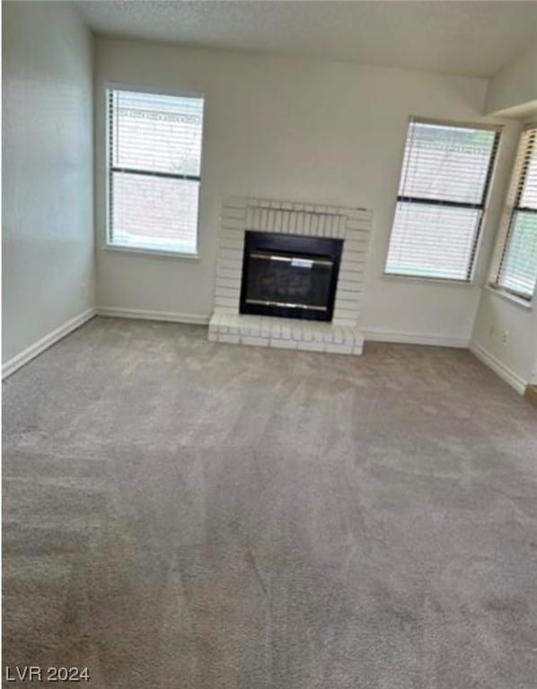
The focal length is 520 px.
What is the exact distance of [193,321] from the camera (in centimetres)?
510

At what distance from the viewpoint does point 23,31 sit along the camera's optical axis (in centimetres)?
322

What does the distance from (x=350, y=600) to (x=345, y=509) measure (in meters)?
0.55

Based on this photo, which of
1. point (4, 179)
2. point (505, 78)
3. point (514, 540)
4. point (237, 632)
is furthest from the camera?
point (505, 78)

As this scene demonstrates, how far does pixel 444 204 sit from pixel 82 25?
3.41 metres

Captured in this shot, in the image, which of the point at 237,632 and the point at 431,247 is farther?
the point at 431,247

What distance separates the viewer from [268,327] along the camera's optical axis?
469 centimetres

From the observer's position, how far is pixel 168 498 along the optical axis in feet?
7.59

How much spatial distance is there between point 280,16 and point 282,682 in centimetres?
409

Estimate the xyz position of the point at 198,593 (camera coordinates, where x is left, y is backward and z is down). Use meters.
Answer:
(0.25, -1.81, 0.87)

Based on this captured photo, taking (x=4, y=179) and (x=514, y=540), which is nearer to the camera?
(x=514, y=540)

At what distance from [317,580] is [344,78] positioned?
411 centimetres

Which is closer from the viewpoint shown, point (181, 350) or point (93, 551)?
point (93, 551)

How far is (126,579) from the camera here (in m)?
1.84

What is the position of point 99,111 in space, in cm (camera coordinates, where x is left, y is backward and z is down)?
(147, -454, -203)

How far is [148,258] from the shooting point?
16.1ft

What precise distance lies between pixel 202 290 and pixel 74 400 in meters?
2.10

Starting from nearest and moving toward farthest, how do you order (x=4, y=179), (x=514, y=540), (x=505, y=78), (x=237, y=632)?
(x=237, y=632), (x=514, y=540), (x=4, y=179), (x=505, y=78)

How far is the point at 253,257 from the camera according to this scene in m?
4.88

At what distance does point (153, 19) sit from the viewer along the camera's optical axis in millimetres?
3975

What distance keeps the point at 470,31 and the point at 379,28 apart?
0.67m

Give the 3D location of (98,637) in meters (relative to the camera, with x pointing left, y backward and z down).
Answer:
(0.53, -1.61, 0.90)

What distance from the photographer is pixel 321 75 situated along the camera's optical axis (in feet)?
14.7
